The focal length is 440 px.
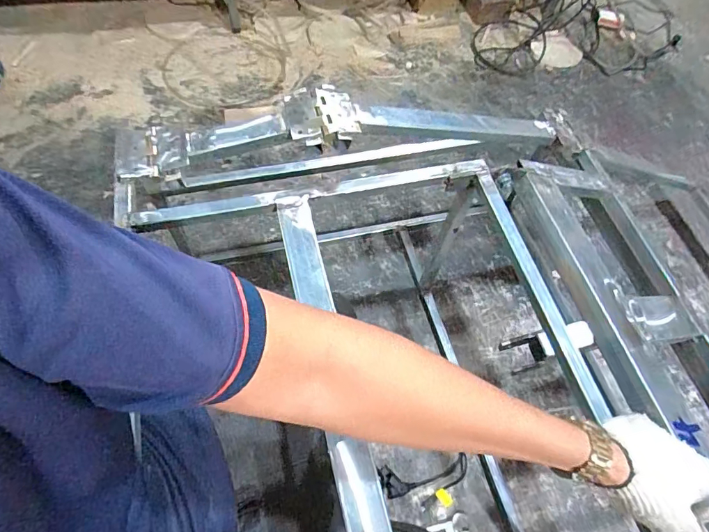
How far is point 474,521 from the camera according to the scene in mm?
691

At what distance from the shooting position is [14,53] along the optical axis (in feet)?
3.692

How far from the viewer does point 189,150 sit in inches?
21.29

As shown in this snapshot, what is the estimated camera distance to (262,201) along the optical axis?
1.725 ft

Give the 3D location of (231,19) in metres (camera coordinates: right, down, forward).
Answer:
(-0.347, -0.696, 1.227)

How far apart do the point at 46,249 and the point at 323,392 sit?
0.179 m

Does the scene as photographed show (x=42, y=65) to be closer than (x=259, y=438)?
No

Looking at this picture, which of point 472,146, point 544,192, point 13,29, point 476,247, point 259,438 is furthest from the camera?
point 13,29

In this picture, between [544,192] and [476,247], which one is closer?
[544,192]

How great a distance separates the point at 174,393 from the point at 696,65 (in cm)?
150.2

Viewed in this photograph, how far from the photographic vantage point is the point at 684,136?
1.048 m

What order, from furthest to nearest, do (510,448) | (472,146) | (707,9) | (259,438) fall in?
(707,9) → (472,146) → (259,438) → (510,448)

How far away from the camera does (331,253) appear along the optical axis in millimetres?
899

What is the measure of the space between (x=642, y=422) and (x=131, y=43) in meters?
1.380

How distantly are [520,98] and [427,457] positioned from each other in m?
0.869

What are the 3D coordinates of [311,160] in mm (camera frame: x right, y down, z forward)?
(-69, -169, 696)

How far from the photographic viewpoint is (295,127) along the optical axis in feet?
1.776

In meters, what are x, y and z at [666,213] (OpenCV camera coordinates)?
(0.684, -0.115, 0.956)

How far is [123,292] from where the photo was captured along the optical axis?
205mm

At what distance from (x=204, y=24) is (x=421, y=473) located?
124.0cm

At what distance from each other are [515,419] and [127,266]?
11.11 inches

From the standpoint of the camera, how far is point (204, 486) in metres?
0.440

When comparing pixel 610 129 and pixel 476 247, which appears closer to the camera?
pixel 476 247
